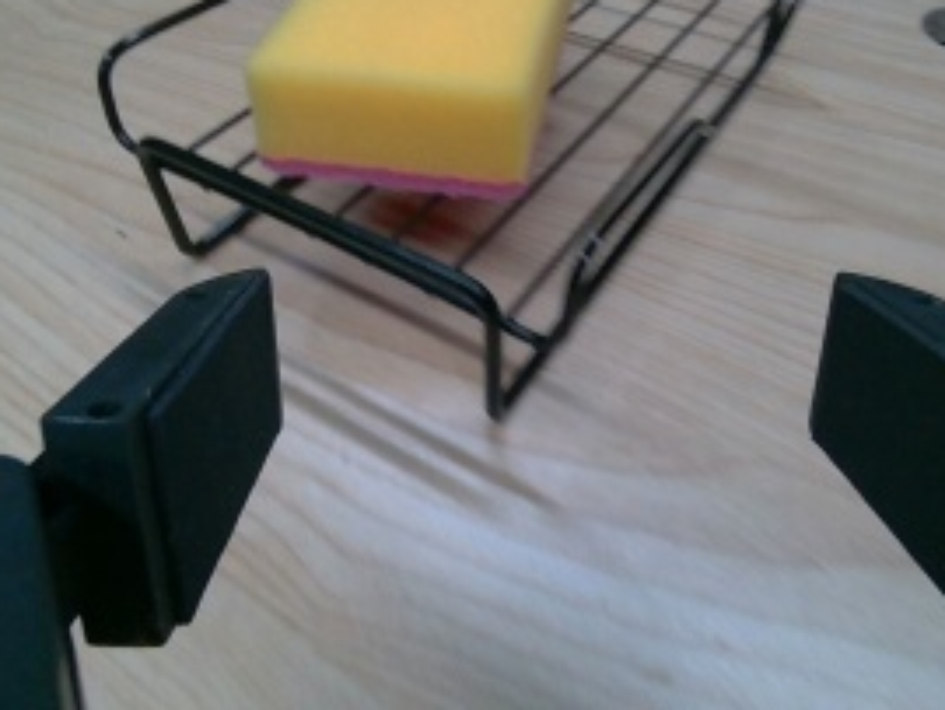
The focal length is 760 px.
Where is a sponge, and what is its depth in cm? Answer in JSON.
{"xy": [400, 64], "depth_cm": 17.5}
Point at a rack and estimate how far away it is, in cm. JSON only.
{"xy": [673, 36], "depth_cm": 31.7}
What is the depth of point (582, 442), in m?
0.178
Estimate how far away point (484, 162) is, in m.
0.179
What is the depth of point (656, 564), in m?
0.157
